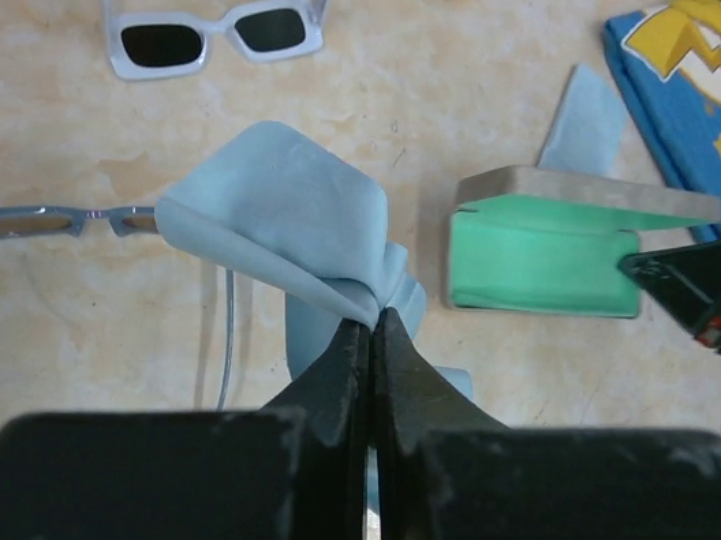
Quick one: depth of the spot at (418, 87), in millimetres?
Depth: 415 mm.

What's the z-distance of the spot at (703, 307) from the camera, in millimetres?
I'd say 339 mm.

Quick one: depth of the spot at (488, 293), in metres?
Maybe 0.359 m.

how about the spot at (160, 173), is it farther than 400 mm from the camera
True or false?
False.

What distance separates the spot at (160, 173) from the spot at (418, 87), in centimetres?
~20.6 cm

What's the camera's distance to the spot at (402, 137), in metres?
The depth is 0.403 m.

